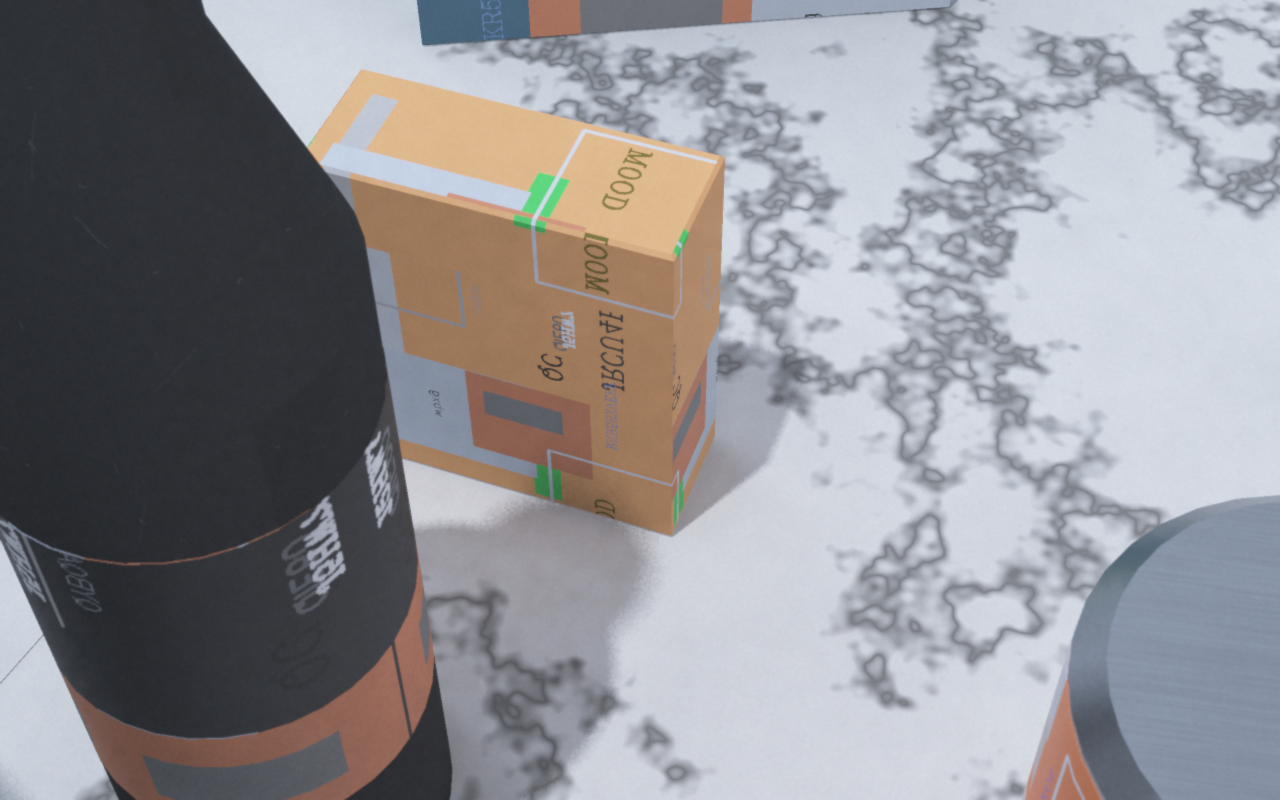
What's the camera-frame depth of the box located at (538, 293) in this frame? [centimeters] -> Its depth is about 35.2 centimetres.
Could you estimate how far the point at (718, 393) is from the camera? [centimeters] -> I'd estimate 42.1 centimetres.
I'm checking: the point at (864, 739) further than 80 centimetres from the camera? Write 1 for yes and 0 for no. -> 0
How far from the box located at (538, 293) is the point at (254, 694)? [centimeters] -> ~10.3 centimetres
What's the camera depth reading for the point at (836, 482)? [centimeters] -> I'd estimate 40.5 centimetres.
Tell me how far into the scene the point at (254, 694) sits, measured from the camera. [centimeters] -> Maybe 28.1 centimetres.
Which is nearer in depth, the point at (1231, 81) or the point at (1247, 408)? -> The point at (1247, 408) is closer to the camera.
